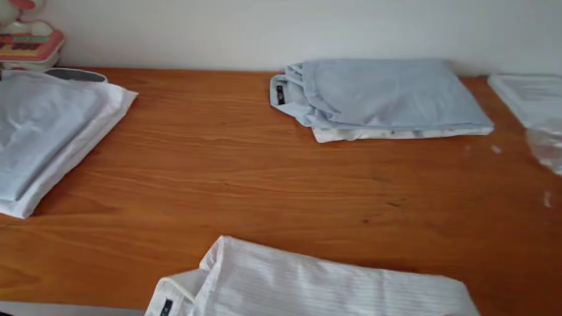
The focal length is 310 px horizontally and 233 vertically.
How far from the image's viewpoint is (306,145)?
0.575 m

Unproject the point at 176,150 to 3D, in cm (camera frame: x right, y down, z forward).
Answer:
(-17.6, -1.7, 49.9)

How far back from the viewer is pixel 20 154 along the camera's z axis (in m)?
0.403

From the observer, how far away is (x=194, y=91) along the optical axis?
0.617 m

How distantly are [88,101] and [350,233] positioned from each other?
20.25 inches

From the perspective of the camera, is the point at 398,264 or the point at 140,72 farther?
the point at 140,72

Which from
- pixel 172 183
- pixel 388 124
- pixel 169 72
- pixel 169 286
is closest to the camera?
pixel 169 286

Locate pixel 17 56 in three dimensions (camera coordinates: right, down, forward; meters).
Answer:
(-0.482, -0.251, 0.453)

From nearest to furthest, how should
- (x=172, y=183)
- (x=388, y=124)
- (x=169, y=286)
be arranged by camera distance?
(x=169, y=286)
(x=172, y=183)
(x=388, y=124)

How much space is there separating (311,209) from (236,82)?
39.2cm

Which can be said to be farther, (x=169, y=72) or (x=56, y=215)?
(x=169, y=72)

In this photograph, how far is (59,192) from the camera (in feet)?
1.324

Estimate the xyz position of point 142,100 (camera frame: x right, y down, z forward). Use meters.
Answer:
(-0.275, -0.155, 0.567)

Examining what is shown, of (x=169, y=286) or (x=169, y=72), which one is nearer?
(x=169, y=286)

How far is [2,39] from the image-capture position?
0.463 meters

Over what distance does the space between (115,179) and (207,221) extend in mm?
168

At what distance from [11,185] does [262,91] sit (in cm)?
51.3

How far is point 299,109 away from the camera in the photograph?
1.939ft

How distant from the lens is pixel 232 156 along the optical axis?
1.691 feet

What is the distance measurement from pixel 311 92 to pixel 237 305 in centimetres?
48.5

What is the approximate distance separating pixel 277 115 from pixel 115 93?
1.030ft

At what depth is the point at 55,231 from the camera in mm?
368

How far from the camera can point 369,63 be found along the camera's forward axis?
0.692 m
